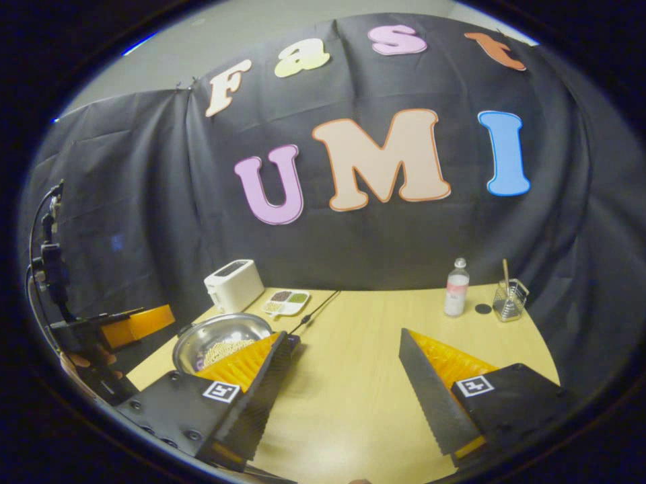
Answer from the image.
1. More than 1000 millimeters between the camera and the surface at (342, 187)?
(A) No (B) Yes
A
2. Which is closest to the camera between the surface at (451, 176) and the surface at (335, 210)?
(A) the surface at (451, 176) (B) the surface at (335, 210)
A
3. how far between the surface at (257, 103) and the surface at (451, 176)
(A) 1491 millimeters (B) 1047 millimeters (C) 736 millimeters
C
4. please estimate depth for the surface at (443, 306)
(A) 563 millimeters (B) 116 millimeters (C) 197 millimeters (D) 333 millimeters
A
